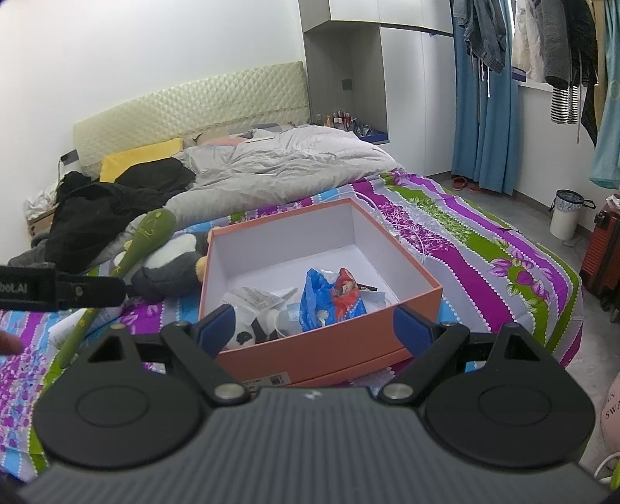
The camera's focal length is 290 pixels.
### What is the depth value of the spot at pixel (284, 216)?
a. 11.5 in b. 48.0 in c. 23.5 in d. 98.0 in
c

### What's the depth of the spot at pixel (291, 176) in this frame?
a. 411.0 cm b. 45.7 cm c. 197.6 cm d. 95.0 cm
d

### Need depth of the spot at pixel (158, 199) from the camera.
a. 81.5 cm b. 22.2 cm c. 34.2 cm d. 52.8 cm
a

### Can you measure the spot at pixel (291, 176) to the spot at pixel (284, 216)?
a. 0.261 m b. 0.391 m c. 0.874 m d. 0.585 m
b

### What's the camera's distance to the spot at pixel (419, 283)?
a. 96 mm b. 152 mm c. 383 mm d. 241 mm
c

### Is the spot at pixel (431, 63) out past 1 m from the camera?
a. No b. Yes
b

